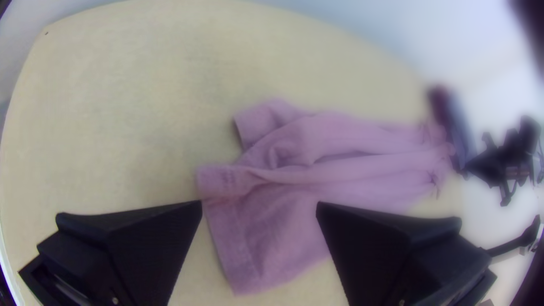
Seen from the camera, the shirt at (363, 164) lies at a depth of 21.1 cm.
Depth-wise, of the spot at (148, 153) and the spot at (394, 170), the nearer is the spot at (148, 153).
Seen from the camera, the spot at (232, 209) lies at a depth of 15.9 cm.
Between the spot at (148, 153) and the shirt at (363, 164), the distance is 22.8 cm.
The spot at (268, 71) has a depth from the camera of 21.0 cm.
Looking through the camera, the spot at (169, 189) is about 14.6 cm away.
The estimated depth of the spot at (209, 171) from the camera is 15.5 cm.
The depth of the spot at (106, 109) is 13.8 cm.
